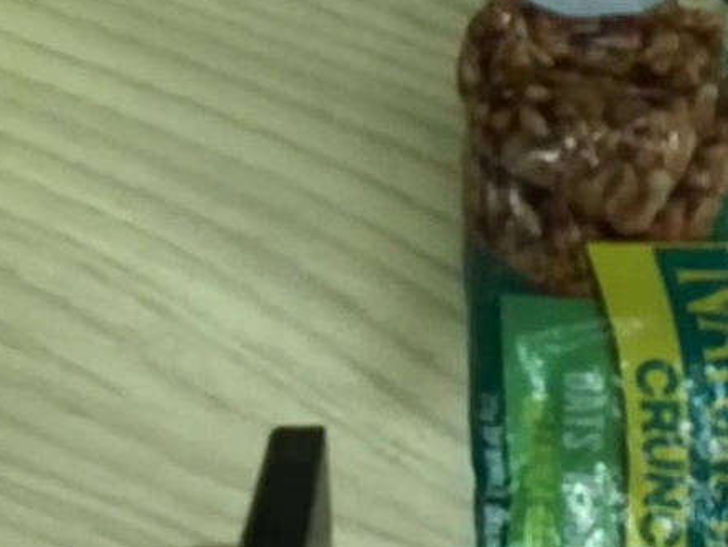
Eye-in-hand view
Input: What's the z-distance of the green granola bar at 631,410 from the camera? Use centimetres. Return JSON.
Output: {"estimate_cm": 14.8}
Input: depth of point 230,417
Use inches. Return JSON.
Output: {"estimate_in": 7.4}
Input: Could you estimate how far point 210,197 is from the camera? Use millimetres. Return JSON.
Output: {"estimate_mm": 179}
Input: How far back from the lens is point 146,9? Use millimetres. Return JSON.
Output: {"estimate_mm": 174}
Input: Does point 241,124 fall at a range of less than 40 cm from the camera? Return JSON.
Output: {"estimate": true}
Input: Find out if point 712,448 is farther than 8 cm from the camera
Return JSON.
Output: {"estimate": true}
